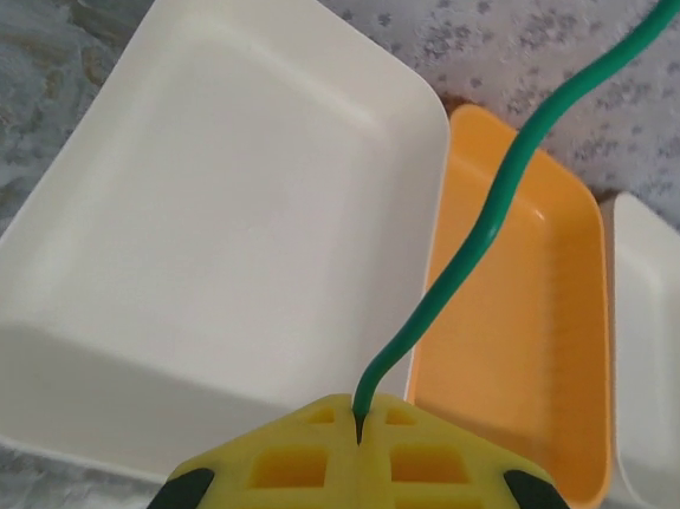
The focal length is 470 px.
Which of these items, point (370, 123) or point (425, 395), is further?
point (370, 123)

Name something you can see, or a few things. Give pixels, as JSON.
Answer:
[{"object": "green cable", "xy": [486, 219]}]

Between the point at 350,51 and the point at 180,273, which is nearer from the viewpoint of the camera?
the point at 180,273

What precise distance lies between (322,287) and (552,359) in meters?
0.29

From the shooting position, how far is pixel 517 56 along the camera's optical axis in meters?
0.43

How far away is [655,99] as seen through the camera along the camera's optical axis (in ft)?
1.46

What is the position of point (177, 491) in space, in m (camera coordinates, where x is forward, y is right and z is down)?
(0.059, -0.020, 0.030)

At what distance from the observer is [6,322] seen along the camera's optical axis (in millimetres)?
266

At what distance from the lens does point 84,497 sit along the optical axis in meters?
0.28

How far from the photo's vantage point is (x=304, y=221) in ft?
1.32

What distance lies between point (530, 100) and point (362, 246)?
0.784 feet

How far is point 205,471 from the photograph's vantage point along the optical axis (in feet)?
0.21

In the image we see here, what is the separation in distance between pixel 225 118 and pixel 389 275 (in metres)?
0.19

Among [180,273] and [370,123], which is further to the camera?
[370,123]

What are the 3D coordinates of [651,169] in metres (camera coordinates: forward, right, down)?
(0.537, 0.370, -0.101)

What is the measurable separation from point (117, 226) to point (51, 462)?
0.15m

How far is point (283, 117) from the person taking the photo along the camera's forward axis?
419 mm

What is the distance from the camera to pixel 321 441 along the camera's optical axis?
72 millimetres
